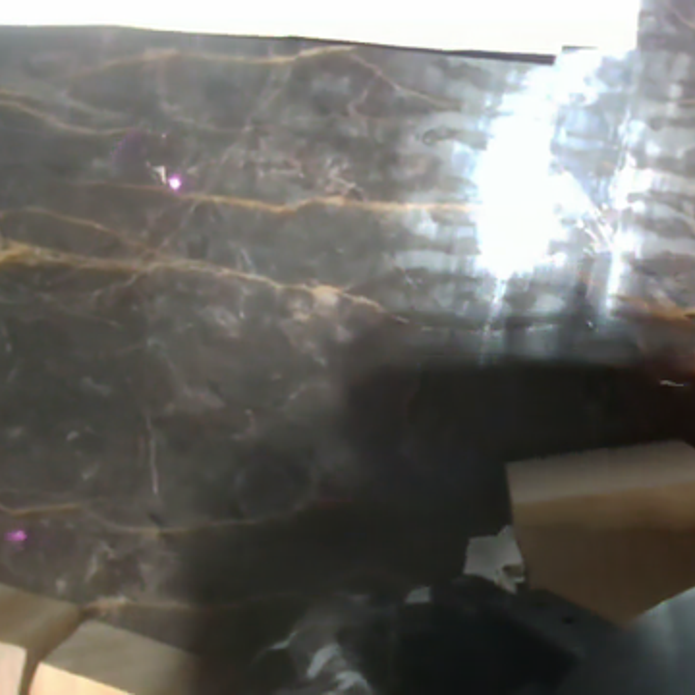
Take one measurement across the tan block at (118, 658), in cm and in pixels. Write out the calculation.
Real size ~ 3.7 cm
Edge pixels: (47, 658), (192, 658)
Size in pixels = 192 - 47 = 145 px
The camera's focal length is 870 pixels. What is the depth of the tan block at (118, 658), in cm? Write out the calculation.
Distance from the camera = focal length * real size / size in pixels = 870 * 3.7 / 145 = 22.2 cm
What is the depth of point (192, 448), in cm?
23.7
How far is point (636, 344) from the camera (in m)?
0.23
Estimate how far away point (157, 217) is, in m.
0.23
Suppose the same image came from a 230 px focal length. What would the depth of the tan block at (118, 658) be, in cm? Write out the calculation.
Distance from the camera = focal length * real size / size in pixels = 230 * 3.7 / 145 = 5.9 cm
